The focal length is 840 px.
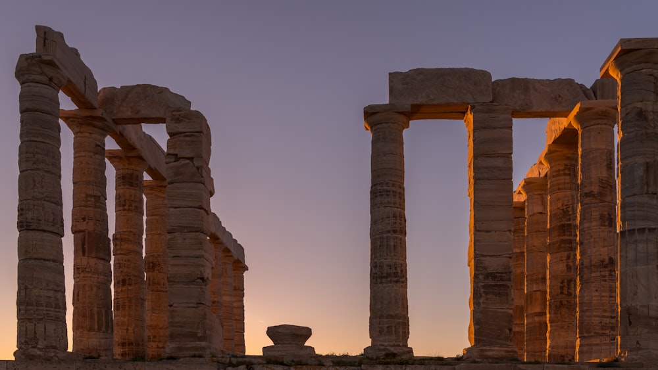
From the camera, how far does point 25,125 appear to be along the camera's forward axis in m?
23.4

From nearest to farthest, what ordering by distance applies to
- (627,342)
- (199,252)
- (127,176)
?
(627,342) → (199,252) → (127,176)

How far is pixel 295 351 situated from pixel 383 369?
3961mm

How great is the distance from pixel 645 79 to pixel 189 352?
14258 mm

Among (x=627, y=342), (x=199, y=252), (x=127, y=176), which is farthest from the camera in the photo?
(x=127, y=176)

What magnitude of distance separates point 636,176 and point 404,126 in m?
8.62

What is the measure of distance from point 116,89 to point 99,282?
661 centimetres

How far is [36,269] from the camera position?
892 inches

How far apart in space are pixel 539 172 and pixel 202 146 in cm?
1701

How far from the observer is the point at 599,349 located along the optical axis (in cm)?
2592

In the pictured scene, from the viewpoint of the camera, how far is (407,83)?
86.5 feet

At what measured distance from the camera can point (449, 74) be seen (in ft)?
85.8

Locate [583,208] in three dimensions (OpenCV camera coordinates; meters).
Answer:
(8.28, 0.75, 27.16)

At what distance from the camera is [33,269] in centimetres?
2264

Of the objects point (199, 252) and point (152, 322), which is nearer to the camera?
point (199, 252)

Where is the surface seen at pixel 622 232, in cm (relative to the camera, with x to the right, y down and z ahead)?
(709, 114, 2017)

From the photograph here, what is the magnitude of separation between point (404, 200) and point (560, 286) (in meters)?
8.55

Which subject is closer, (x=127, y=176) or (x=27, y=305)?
(x=27, y=305)

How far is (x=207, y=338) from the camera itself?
24.6 metres

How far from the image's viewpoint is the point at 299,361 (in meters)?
22.0

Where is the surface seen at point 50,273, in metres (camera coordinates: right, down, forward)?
(-7.61, 2.43, 22.89)

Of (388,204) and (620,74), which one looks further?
(388,204)

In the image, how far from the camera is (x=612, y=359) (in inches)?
826
